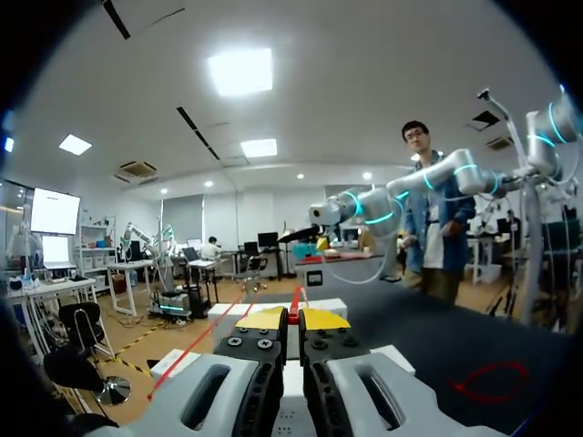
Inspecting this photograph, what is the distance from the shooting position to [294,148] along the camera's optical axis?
3.42 meters

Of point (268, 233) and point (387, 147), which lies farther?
point (268, 233)

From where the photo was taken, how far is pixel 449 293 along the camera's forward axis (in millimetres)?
779

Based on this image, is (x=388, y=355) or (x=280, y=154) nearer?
(x=388, y=355)

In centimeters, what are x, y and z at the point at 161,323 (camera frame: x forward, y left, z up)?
(182.7, 175.6, -129.0)

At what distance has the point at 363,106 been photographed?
7.109 feet

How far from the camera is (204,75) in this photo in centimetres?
133.1

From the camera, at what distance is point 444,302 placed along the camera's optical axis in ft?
1.49

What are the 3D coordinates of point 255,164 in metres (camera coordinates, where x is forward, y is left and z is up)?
(3.894, 0.857, 1.294)

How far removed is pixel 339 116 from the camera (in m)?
2.41

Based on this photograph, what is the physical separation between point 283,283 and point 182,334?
9.363 feet

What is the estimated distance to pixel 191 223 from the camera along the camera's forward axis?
17.599ft

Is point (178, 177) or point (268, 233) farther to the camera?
point (268, 233)

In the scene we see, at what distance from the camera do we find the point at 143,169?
2978 mm

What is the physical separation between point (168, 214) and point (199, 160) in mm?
3249

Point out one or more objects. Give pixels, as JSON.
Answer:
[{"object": "red tape", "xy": [189, 348]}]

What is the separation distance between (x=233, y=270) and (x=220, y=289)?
42.37 inches

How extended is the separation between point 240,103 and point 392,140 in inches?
109.27
